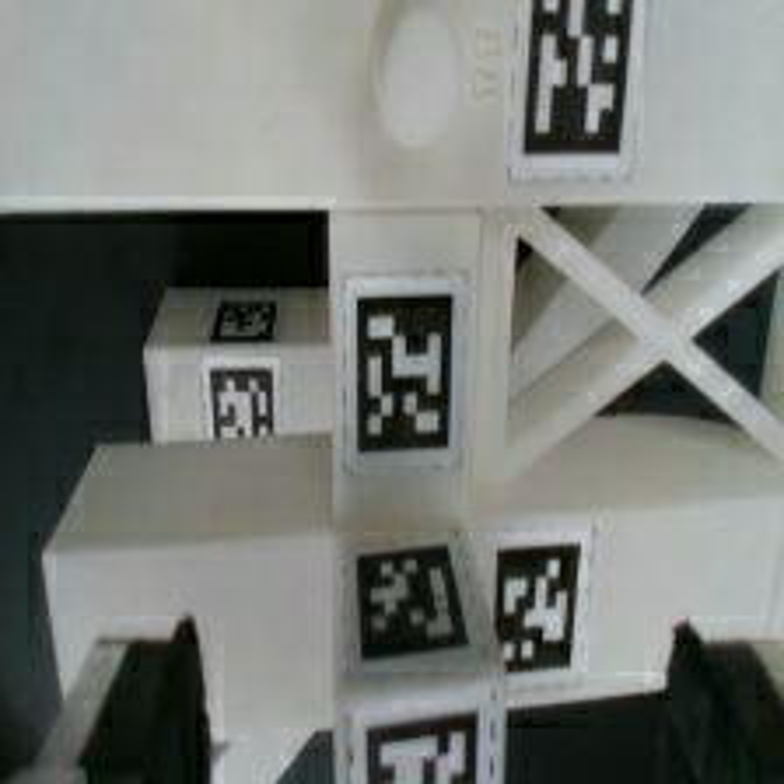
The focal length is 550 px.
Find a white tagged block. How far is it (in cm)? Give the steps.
Pixel: (421, 677)
Edges: (337, 658), (498, 658)
Span in pixels = 498 - 337 = 161 px
True span ≈ 3.0 cm
Distance from the camera = focal length × true span / span in pixels = 550 × 3.0 / 161 = 10.2 cm
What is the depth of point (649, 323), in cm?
13.1
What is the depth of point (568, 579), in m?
0.134
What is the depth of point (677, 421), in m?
0.156
